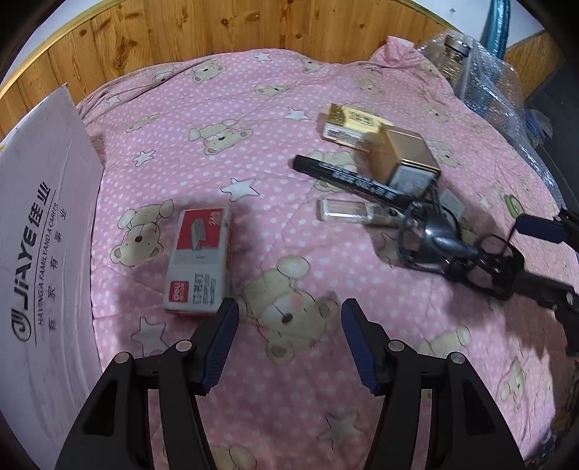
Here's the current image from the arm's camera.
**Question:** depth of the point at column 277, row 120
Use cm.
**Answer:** about 21.8 centimeters

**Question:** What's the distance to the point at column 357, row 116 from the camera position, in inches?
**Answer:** about 7.8 inches

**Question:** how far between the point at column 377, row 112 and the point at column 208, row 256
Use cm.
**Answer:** about 28.7 centimeters

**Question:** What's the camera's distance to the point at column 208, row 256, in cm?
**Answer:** about 12.5 centimeters

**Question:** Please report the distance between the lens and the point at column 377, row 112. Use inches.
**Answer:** about 10.0 inches

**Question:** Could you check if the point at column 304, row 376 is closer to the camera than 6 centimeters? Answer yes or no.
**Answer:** no

